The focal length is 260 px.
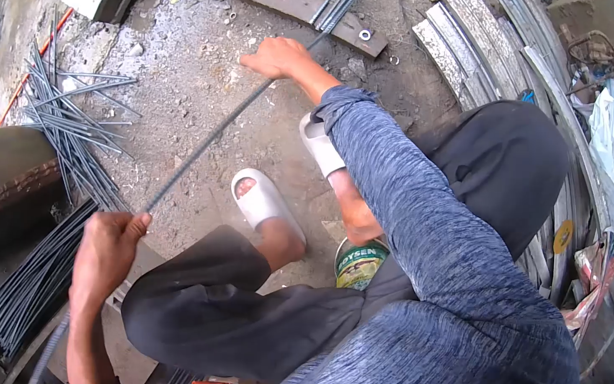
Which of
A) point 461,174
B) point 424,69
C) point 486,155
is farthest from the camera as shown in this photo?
point 424,69

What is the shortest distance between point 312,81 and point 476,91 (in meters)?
0.432

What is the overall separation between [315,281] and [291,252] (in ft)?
0.693

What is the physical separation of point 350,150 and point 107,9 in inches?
31.36

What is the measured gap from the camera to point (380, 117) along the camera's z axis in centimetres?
28.9

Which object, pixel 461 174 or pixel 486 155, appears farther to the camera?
pixel 461 174

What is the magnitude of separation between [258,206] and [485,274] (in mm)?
568

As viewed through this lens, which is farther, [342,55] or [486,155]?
[342,55]

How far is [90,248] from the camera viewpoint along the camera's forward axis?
0.195 m

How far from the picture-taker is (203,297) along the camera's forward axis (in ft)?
0.928

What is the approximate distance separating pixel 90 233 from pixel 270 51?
381 mm

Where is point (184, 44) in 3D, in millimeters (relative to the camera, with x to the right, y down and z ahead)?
(-340, -414, 577)

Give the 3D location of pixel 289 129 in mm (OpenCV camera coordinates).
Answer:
(-42, -156, 632)

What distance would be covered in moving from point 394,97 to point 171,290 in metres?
0.604

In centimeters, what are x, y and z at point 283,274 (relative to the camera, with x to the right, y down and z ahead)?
(-7.1, 26.2, 78.9)

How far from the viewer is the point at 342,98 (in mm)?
312

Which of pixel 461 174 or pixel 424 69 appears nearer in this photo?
pixel 461 174

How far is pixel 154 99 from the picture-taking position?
0.638m

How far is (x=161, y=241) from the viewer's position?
0.795 m

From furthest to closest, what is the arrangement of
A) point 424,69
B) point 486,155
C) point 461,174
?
point 424,69
point 461,174
point 486,155

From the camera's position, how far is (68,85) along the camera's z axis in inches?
23.52

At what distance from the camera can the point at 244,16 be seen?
532 mm

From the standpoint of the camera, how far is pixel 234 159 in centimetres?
68.0
